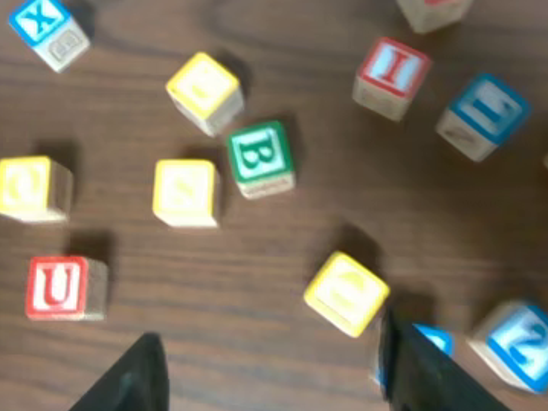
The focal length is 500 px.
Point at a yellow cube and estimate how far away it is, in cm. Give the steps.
Location: (348, 291)
Edges: (318, 272), (374, 314)
Size in the image = √((374 - 318)² + (314 - 272)²) = 70 px
True size ≈ 3.3 cm
Distance from the camera = focal length × true size / size in the image = 500 × 3.3 / 70 = 23.6 cm
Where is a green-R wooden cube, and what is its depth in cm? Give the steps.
Location: (260, 156)
Edges: (252, 126), (269, 194)
Size in the image = √((269 - 252)² + (194 - 126)²) = 70 px
True size ≈ 3.9 cm
Distance from the camera = focal length × true size / size in the image = 500 × 3.9 / 70 = 27.9 cm
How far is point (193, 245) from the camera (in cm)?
28.2
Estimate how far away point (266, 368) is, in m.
0.26
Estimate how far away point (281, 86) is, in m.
0.30
